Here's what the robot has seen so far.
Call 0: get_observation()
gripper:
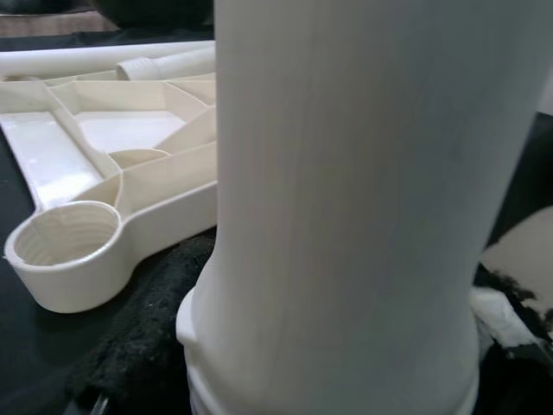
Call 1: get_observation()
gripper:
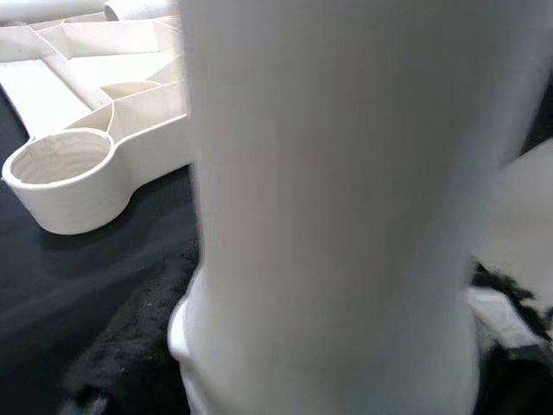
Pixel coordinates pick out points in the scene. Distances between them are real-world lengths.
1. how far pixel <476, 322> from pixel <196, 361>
It comes to 5.0 centimetres.
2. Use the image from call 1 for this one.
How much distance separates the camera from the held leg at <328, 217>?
5.1 centimetres from the camera.
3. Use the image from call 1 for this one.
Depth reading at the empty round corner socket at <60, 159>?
Approximately 20.9 centimetres.
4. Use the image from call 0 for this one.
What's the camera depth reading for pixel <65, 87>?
It's roughly 38.8 centimetres from the lens.
